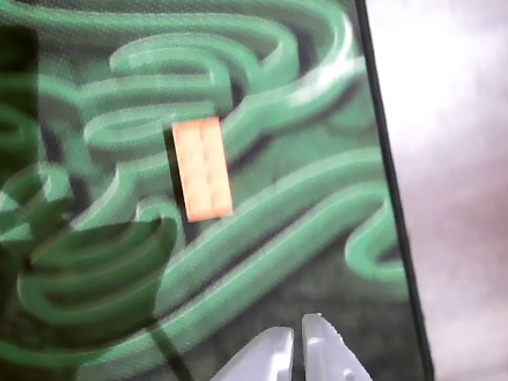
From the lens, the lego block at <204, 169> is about 145 millimetres away.
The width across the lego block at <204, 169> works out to 16 millimetres.
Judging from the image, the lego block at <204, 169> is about 36 millimetres long.
